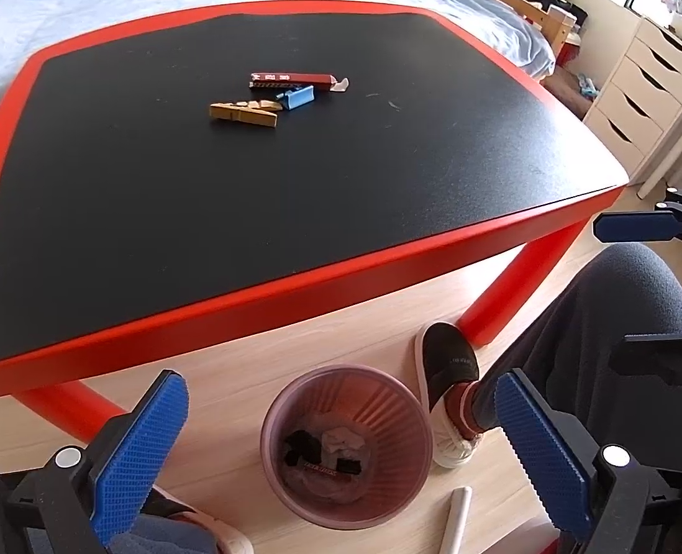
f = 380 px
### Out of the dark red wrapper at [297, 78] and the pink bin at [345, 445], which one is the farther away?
It's the pink bin.

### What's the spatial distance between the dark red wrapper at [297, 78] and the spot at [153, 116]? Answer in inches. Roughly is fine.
Estimated: 6 in.

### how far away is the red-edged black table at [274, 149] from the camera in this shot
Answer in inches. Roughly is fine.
I'd estimate 11 in.

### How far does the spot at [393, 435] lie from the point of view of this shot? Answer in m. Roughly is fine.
It's 0.52 m away.

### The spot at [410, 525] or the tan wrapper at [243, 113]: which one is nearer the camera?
The tan wrapper at [243, 113] is the nearer one.

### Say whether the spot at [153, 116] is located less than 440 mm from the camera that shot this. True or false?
true

